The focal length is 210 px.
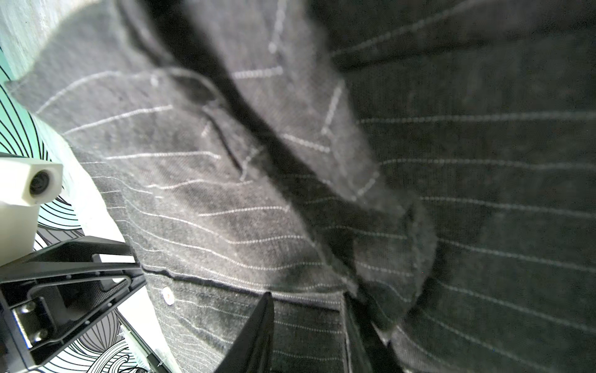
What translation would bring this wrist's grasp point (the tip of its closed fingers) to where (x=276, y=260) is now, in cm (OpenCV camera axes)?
(-1.2, -1.7, 0.2)

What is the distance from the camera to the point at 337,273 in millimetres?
83

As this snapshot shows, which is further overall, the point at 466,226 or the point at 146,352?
the point at 146,352

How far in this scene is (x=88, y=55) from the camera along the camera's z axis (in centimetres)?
6.1

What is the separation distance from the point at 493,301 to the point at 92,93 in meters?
0.137

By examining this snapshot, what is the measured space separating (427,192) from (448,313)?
0.130 feet

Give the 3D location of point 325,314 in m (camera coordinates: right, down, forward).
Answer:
(0.010, 0.056, 0.096)

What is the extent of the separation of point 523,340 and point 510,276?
0.018m

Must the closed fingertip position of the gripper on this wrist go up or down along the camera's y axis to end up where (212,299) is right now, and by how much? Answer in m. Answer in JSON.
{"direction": "down", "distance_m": 0.024}

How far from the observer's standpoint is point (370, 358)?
6.1cm

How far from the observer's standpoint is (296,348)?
0.362 ft

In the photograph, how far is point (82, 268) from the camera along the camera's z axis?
0.529ft

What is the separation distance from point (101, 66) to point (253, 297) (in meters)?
0.116

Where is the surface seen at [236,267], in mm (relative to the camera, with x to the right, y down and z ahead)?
(-37, 42, 113)

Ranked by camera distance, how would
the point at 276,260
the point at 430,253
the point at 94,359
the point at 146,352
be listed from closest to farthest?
the point at 430,253 → the point at 276,260 → the point at 146,352 → the point at 94,359

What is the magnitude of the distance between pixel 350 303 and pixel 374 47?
0.083 meters

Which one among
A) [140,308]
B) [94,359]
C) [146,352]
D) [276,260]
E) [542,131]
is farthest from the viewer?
[94,359]

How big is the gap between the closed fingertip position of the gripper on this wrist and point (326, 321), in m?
0.015

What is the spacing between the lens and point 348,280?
0.267 ft

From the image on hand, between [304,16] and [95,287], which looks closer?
[304,16]

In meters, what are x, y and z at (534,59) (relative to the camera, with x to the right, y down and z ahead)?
(0.044, -0.022, 0.040)

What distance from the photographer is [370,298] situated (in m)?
0.081

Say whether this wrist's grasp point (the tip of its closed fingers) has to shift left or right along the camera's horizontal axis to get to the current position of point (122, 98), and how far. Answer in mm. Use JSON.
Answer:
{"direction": "left", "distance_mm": 54}

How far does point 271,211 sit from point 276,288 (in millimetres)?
43

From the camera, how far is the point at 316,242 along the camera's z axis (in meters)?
0.085

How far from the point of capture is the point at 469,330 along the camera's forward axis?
6.5cm
